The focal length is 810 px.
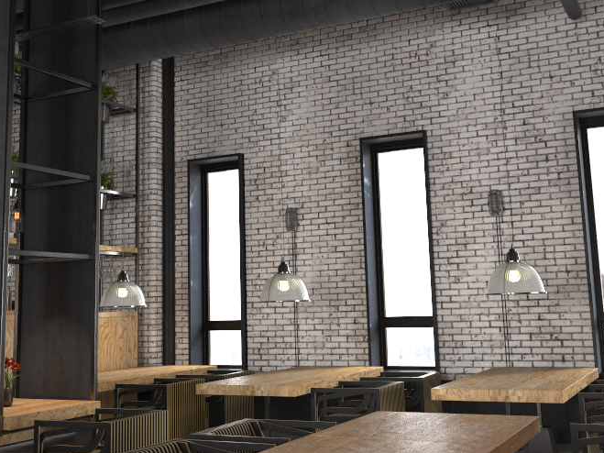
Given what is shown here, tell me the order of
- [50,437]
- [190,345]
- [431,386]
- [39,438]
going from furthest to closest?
[190,345] > [50,437] > [431,386] > [39,438]

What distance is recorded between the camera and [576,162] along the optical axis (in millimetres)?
8367

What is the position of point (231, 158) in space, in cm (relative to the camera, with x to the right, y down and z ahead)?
(-90, -87, 1035)

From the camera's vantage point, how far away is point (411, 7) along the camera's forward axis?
25.9ft

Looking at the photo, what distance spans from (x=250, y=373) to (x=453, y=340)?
231 cm

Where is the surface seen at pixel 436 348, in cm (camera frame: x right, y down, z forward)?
(145, 131, 890)

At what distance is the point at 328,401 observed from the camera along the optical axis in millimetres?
9445

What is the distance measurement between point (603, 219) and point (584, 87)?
1.40 metres

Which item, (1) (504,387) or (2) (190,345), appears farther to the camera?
(2) (190,345)

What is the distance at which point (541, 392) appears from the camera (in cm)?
613

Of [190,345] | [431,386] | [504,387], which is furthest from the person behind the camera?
[190,345]

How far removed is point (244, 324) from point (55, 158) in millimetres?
3916

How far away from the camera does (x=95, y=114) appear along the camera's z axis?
6571 mm

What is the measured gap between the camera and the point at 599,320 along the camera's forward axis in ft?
27.7

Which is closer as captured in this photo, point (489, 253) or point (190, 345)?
point (489, 253)

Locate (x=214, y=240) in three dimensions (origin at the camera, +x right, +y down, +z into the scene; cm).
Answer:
(-114, 18, 1070)

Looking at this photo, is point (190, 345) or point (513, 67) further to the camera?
point (190, 345)

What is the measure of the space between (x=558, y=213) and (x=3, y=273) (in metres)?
5.55

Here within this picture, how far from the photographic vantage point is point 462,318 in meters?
8.86

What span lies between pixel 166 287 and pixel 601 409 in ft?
18.7

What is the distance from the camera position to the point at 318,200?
9.73m

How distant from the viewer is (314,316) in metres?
9.64

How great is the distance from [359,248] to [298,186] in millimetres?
1108
